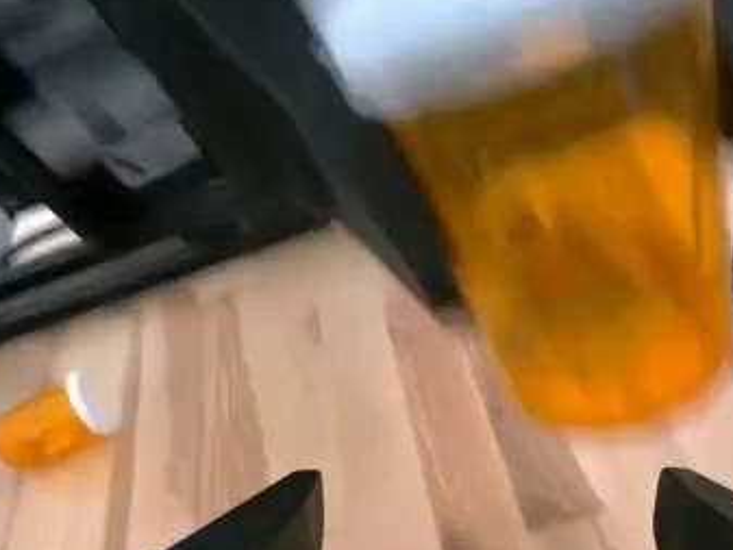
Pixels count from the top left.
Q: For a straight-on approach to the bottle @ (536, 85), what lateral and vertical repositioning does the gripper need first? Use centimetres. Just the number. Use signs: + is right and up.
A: +0.1, +5.9
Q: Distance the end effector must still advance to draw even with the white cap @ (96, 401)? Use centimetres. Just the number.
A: 32.9
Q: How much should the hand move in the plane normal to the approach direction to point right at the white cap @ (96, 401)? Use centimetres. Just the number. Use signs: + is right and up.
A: -22.7, -11.9
